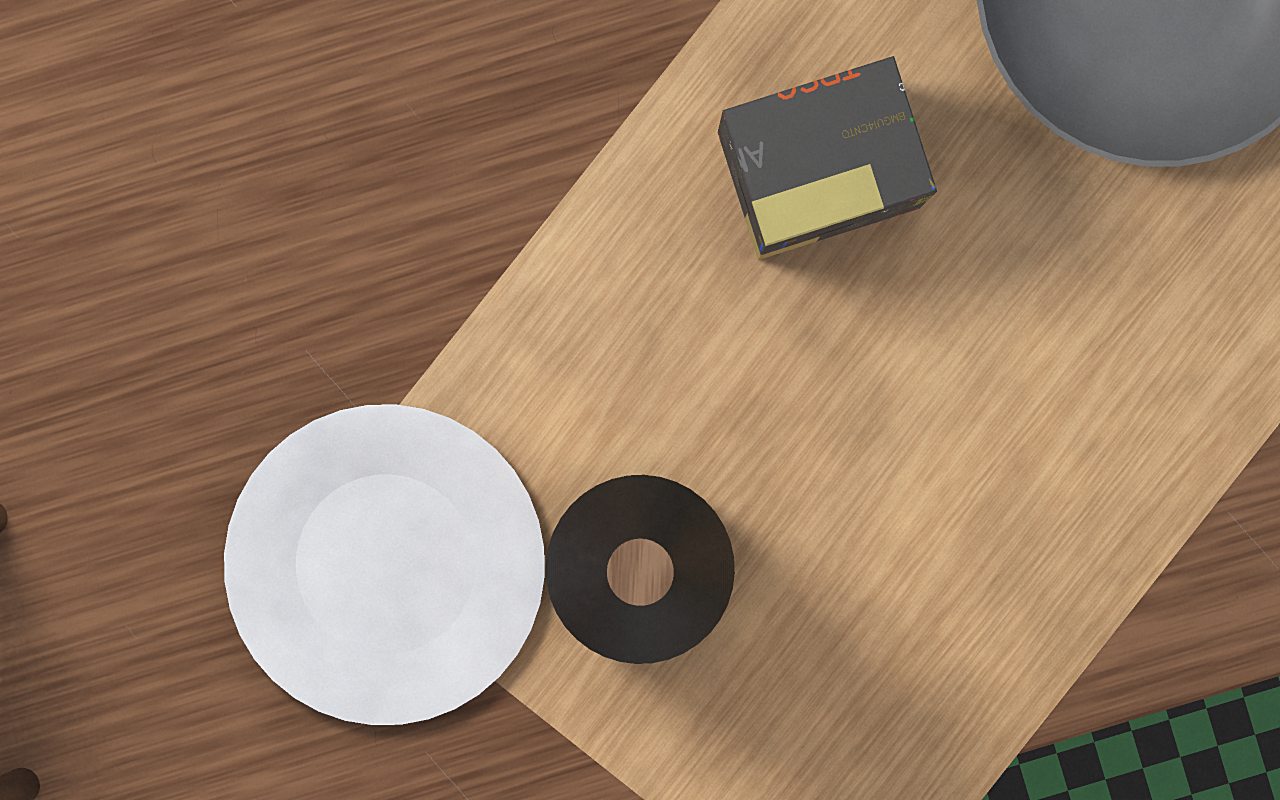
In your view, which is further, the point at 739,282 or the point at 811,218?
the point at 739,282

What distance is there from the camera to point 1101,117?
8.536ft

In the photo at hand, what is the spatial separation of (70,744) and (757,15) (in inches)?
20.11

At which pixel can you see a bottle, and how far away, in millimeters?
(640, 569), 2304 millimeters

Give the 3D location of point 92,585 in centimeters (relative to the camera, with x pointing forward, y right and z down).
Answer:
(261.6, -27.9, 9.5)

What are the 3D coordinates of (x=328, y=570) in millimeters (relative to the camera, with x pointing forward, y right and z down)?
(2611, -159, 87)

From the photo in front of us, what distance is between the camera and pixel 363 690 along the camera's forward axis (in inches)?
102.44

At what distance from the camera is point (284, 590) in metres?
2.608

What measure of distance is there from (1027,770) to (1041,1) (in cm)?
103.0

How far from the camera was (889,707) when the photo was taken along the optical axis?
8.577 feet

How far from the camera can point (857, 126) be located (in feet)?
8.066

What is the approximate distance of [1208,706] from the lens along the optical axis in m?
3.533

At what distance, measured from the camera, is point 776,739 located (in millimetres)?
2614

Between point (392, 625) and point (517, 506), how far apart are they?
0.089m

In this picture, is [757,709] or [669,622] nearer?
[669,622]

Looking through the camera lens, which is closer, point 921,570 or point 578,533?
point 578,533

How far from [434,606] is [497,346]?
0.136 m

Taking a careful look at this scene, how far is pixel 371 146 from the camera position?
2619 mm
